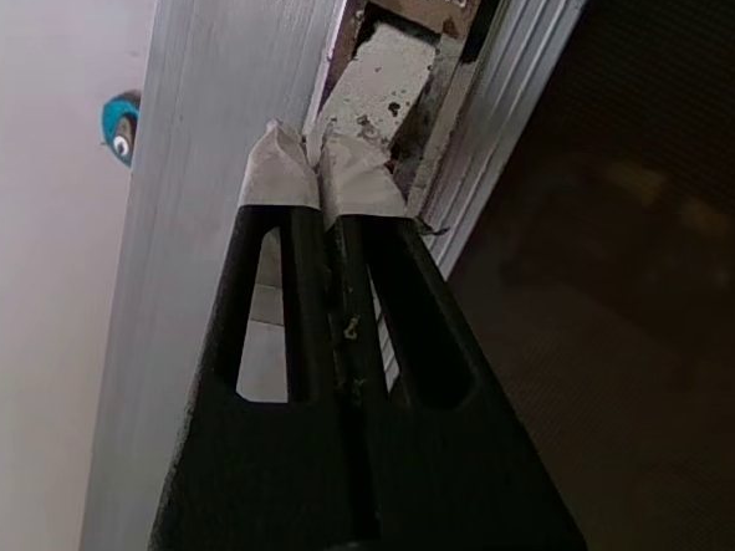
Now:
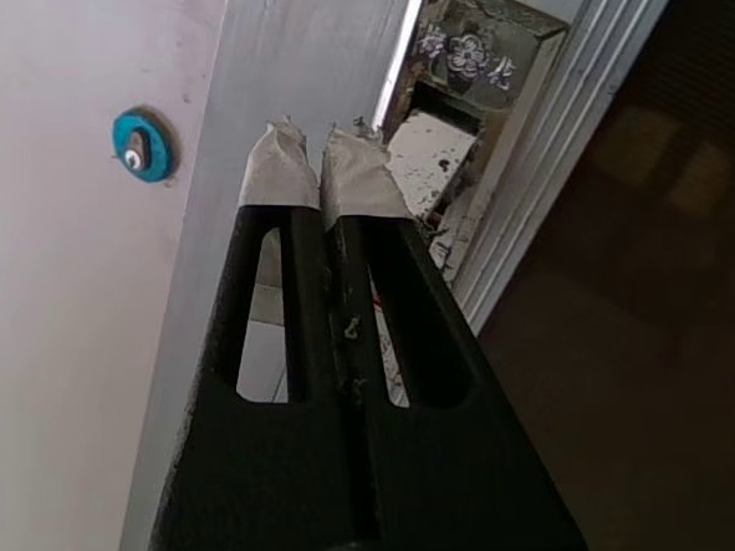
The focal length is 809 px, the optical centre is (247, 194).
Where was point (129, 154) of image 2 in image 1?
[118, 141]
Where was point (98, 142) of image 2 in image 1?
[86, 128]
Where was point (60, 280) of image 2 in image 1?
[48, 271]
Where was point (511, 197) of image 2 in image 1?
[469, 132]
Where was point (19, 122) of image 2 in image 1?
[8, 107]
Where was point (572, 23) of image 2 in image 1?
out of view
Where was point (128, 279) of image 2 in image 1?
[116, 269]
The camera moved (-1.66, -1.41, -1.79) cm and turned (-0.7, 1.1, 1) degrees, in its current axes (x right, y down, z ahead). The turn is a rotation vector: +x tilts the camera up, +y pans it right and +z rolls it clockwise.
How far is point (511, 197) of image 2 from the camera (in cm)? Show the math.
Match in image 1: (469, 132)
Lens distortion: small
Without the rotation = (469, 132) rotated by (0.7, -1.1, -1) degrees = (451, 119)
Shift in y = 119 - 197 = -78 px
Pixels from centre = 119 - 194 = -75 px
Depth = (focal length * move down - pixels from centre * move ahead) / shift = (809 * (-1.41) - (-75) * (-1.79)) / (-78) = (-1140.69 - 134.25) / (-78) = -1274.94 / (-78) = 16.3 cm
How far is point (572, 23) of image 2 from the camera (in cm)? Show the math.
Match in image 1: out of view, so can't triangulate
Estimated depth: about 14.9 cm
